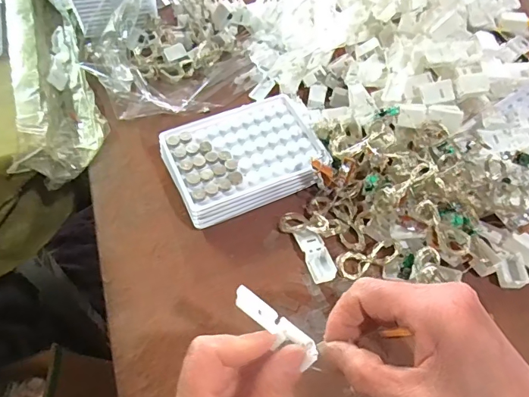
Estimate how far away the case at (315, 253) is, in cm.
35.7
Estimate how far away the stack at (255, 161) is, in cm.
40.2
